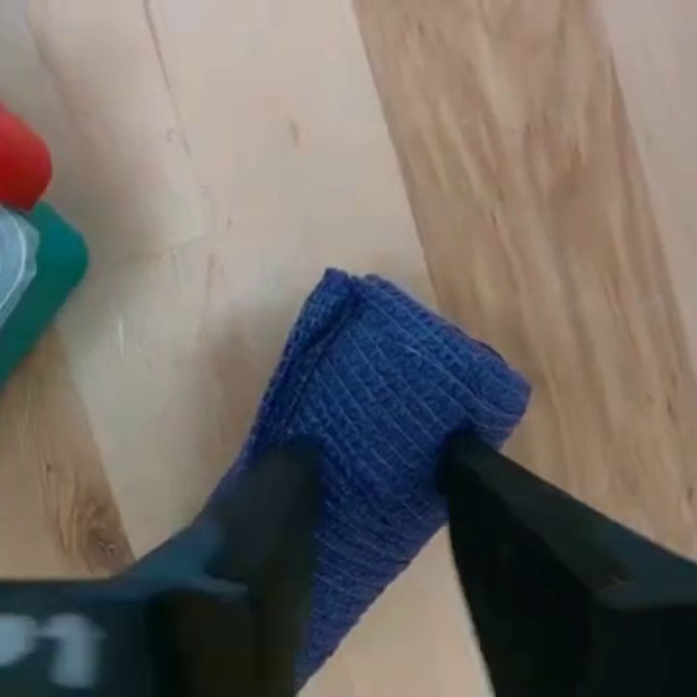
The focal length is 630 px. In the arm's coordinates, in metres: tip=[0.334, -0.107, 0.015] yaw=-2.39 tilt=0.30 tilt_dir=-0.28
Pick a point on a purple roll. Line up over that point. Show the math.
Purple roll: pixel (374, 436)
Spot straight below the gripper: (388, 460)
Offset right in the picture ≈ -0.003 m
Offset up in the picture ≈ 0.004 m
Picture right, in the arm's axes = (cos(yaw), sin(yaw)) = (cos(-2.39), sin(-2.39)) = (-0.731, -0.683)
Picture up, in the arm's axes = (-sin(yaw), cos(yaw)) = (0.683, -0.731)
Move = offset right × picture right + offset up × picture up = -0.003 × (-0.731, -0.683) + 0.004 × (0.683, -0.731) = (0.005, -0.001) m
New position = tip + move = (0.334, -0.107) + (0.005, -0.001) = (0.339, -0.108) m
Distance to move = √(0.005² + (-0.001)²) = 0.005 m
Lined up before moving (within 0.02 m)? 0.005 < 0.02, so yes
